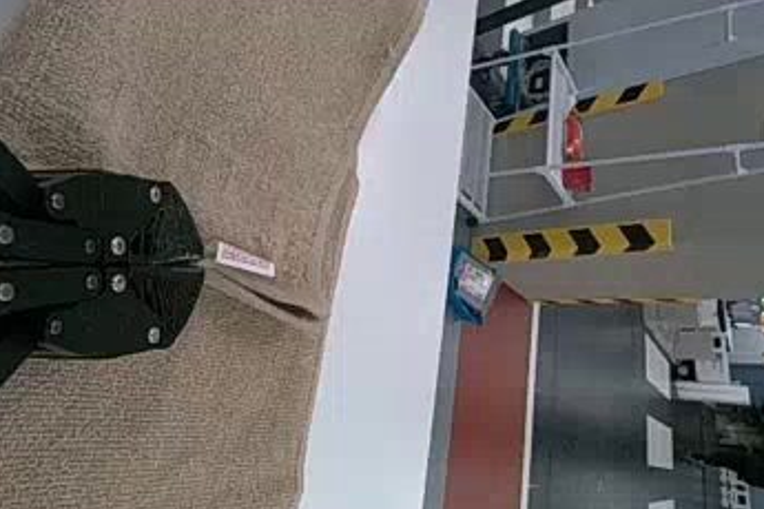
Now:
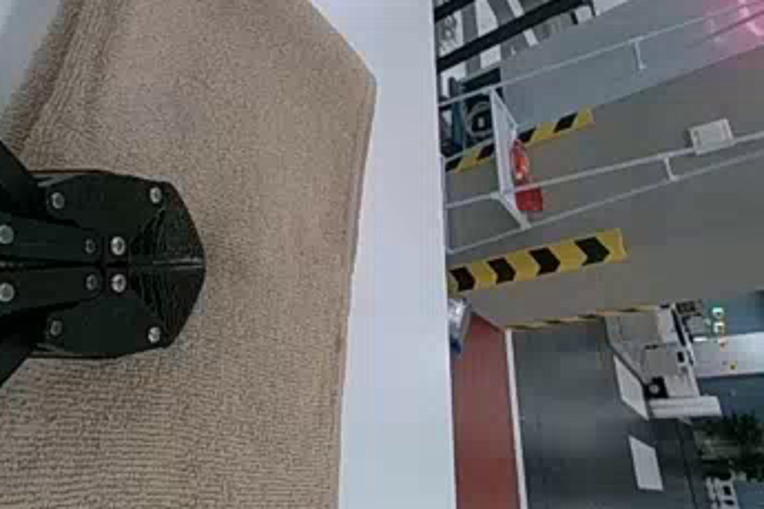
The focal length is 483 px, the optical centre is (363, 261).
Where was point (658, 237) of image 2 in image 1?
[712, 234]
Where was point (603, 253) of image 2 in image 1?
[648, 242]
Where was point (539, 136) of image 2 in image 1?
[599, 106]
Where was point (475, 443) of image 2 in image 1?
[485, 411]
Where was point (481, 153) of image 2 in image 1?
[534, 118]
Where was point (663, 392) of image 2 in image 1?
[691, 375]
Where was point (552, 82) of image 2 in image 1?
[625, 46]
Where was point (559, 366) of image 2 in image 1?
[585, 341]
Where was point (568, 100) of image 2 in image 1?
[639, 69]
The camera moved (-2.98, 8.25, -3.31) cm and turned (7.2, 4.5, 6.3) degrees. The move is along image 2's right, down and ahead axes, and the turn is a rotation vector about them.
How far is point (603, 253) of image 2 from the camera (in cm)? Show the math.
Same point in image 1: (648, 242)
Lens distortion: small
Without the rotation = (648, 242) rotated by (-7.2, -4.5, -6.3) degrees = (598, 274)
Parallax in y = 274 - 253 = 21 px
Pixels from centre = 274 - 261 = 13 px
Depth = (focal length × move down - pixels from centre × move ahead) / parallax = (483 × 8.25 - 13 × (-3.31)) / 21 = (3984.75 - (-43.03)) / 21 = 4027.78 / 21 = 191.8 cm
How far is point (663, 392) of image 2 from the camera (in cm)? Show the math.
Same point in image 1: (691, 375)
Lens distortion: small
Without the rotation = (691, 375) rotated by (-7.2, -4.5, -6.3) degrees = (661, 399)
Parallax in y = 399 - 392 = 7 px, too small to triangulate
Depth ≈ 774.3 cm
